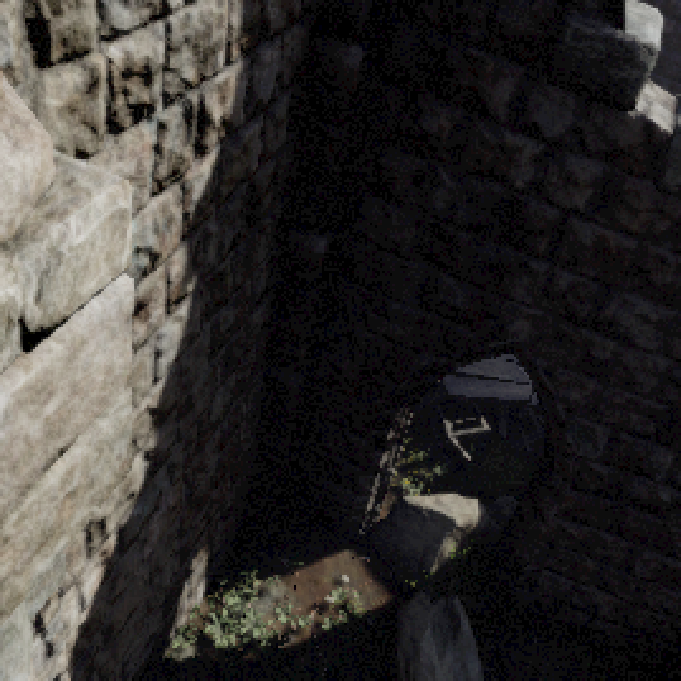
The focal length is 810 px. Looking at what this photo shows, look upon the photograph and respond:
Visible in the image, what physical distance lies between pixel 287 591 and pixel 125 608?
10.5 feet

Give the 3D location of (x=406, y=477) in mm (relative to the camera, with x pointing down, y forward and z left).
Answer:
(1878, 10858, -926)

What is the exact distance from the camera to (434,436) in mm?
11471

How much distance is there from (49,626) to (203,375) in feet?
7.66

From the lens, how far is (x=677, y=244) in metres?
6.13

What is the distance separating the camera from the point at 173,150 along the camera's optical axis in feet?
14.6

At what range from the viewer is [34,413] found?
228 cm

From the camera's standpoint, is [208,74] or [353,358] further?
[353,358]

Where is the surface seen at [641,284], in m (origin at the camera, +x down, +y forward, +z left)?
(-0.45, 6.43, -2.49)

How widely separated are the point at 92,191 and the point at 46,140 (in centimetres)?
19

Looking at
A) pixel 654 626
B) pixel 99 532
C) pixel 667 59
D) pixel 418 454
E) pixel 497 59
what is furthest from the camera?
pixel 667 59

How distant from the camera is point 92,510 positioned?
2904 millimetres

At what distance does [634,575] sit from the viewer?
27.8ft

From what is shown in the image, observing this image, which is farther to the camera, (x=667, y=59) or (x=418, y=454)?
(x=667, y=59)

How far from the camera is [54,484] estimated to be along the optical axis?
2554 millimetres

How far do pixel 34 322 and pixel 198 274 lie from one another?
3307 millimetres

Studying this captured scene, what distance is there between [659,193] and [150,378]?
3912 mm

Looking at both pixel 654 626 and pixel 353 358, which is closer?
pixel 353 358

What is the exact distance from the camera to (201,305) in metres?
5.68

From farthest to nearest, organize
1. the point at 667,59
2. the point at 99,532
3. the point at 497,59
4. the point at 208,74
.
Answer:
the point at 667,59 > the point at 497,59 > the point at 99,532 > the point at 208,74

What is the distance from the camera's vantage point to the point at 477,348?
24.2ft

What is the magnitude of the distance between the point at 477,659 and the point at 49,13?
7.57 meters

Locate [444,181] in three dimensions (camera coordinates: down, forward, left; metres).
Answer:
(-1.27, 6.58, -0.87)
